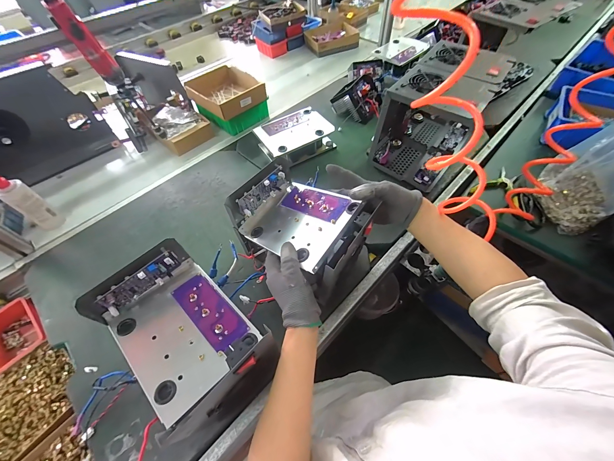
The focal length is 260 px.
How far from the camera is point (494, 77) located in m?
0.57

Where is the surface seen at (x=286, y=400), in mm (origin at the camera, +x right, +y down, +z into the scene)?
(-27, 220, 336)

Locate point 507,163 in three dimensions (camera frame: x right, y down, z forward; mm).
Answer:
(545, -181, 707)

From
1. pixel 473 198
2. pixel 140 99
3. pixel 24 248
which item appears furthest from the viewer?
pixel 140 99

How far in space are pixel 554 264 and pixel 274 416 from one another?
72.7 cm

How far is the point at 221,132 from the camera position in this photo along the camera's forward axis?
33.78 inches

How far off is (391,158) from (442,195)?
17.1 cm

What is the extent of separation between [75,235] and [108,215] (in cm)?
8.7

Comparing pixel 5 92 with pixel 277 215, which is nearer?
pixel 277 215

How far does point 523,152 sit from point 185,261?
89.3cm

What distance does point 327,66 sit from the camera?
1.13 metres

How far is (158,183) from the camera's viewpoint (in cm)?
75.8

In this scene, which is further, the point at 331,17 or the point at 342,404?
the point at 331,17

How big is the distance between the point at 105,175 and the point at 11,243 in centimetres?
29.9

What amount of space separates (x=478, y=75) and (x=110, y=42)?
182.5cm

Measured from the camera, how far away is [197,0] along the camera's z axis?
1.55m

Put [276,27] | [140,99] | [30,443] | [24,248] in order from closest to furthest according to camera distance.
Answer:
[30,443]
[24,248]
[140,99]
[276,27]

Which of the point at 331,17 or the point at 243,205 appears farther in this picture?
the point at 331,17

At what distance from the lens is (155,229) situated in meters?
0.65

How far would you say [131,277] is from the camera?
37.4 centimetres

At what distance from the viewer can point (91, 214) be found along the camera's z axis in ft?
2.29

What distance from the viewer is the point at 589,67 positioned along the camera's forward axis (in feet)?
2.75

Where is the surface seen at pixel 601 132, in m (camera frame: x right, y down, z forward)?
(0.594, -0.198, 0.524)
